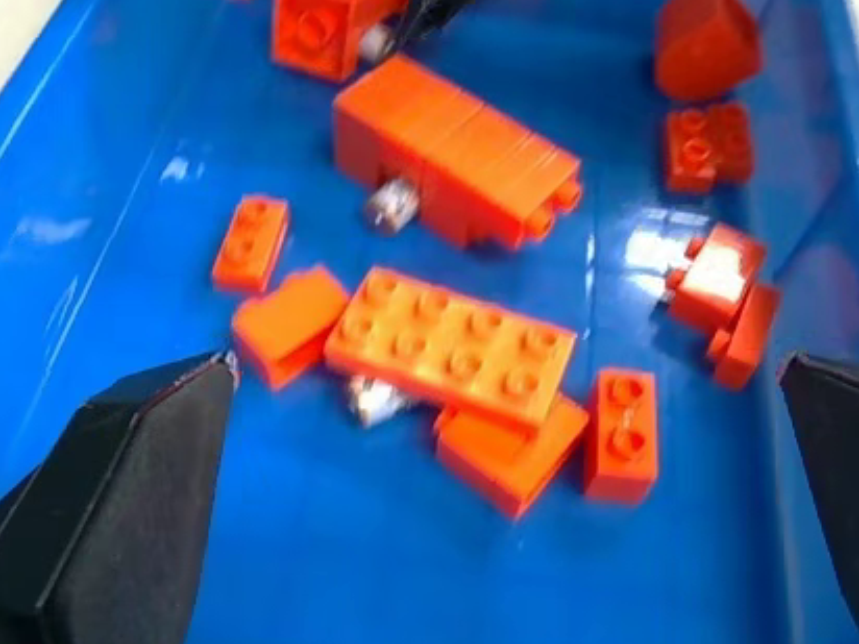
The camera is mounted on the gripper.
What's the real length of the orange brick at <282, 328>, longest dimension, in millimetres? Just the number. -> 32
